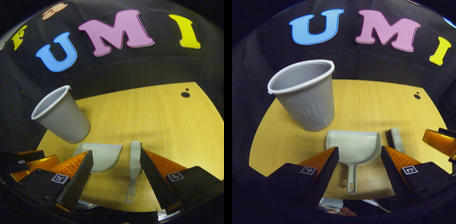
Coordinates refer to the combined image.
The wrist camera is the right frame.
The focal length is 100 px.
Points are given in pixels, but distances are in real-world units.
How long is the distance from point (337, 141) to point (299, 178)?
0.704ft

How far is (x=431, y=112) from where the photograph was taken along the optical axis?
0.335 metres

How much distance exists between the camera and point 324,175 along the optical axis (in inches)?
3.24

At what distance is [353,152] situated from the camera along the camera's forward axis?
245mm

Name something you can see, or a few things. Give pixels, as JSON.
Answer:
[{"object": "desktop", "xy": [364, 102]}, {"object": "garbage bin", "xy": [305, 93]}, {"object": "dustpan", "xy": [353, 146]}]

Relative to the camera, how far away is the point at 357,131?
305 millimetres

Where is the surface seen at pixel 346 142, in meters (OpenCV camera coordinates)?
(0.005, 0.096, 0.266)

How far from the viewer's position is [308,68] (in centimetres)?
26.5

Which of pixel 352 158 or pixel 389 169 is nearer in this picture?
pixel 389 169

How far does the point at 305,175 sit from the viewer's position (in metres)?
0.065

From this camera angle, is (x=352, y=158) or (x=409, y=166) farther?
(x=352, y=158)

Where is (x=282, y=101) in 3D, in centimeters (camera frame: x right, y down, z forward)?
(-13.2, -2.6, 18.2)

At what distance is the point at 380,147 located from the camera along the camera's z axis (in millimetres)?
234

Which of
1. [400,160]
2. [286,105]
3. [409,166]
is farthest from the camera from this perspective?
[286,105]

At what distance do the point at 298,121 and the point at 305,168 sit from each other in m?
0.198

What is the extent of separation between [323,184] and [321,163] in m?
0.030

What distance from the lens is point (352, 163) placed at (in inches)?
8.71
